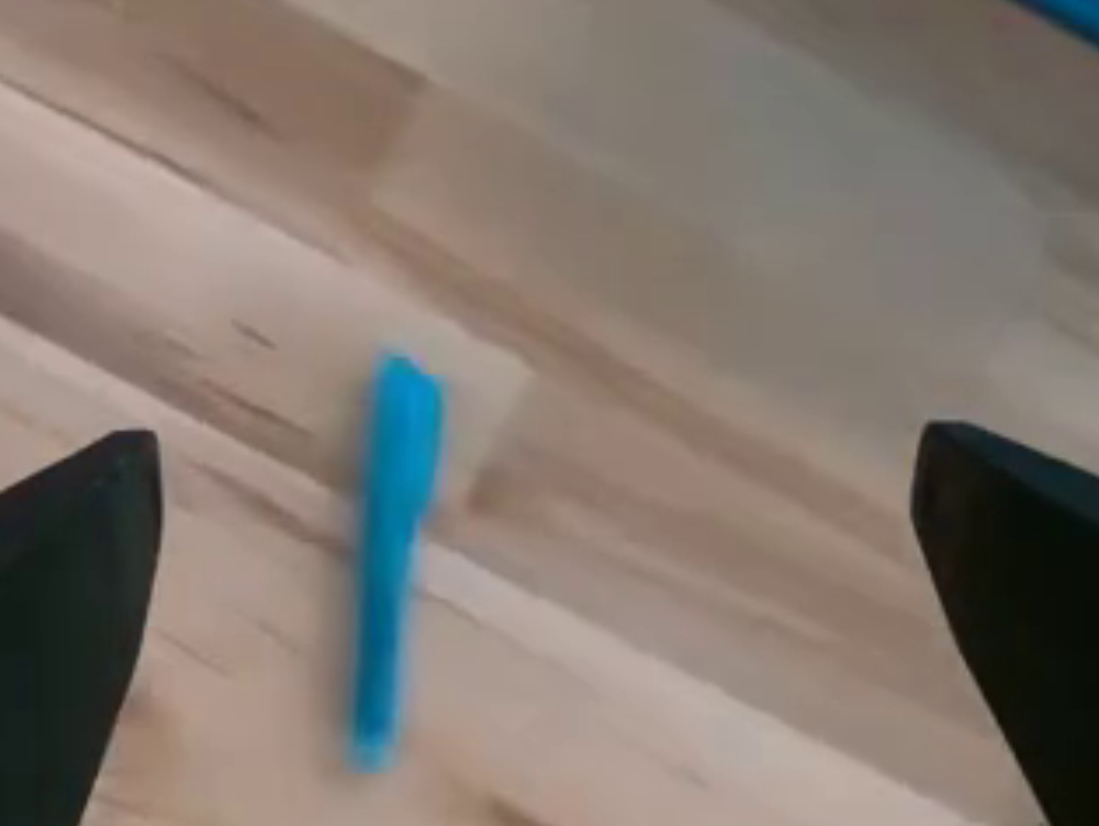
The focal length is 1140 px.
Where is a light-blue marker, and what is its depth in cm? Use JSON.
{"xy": [390, 544], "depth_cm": 24.5}
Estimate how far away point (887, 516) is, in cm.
24.9
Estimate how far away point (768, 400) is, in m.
0.248
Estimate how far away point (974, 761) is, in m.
0.250
